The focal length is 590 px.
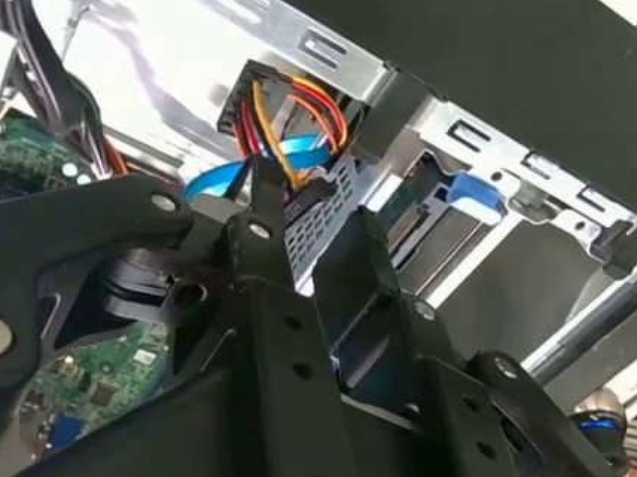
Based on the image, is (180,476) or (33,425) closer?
(180,476)

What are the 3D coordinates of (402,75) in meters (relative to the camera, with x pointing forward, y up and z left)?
(0.151, 0.041, -0.021)

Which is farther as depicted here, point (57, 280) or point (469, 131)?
point (469, 131)

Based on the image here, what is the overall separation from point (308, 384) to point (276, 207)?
61 mm

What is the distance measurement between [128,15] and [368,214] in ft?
0.691

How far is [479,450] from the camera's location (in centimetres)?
8.6

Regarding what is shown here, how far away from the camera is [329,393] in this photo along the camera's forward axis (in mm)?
79

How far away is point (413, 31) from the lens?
0.140 m

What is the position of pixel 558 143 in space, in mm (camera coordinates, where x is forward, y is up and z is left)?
(160, 25, -62)

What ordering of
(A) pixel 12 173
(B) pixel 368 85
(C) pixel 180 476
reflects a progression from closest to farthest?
(C) pixel 180 476 → (B) pixel 368 85 → (A) pixel 12 173

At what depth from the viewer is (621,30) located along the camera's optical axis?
144 mm

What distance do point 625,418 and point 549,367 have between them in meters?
0.337

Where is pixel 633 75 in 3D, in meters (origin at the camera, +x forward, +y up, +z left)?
(0.151, 0.040, -0.076)

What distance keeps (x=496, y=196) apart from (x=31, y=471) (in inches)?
6.13

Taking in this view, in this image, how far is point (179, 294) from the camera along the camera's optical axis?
0.346 feet

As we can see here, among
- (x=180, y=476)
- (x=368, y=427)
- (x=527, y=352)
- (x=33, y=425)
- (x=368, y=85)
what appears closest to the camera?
(x=180, y=476)

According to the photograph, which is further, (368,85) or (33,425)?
(33,425)

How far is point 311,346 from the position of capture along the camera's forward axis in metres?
0.087

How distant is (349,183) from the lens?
0.722 ft

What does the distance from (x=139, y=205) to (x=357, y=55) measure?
7.1 centimetres

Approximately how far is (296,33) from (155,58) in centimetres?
19.3

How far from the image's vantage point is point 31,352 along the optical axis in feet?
0.216

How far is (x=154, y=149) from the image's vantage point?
339 millimetres
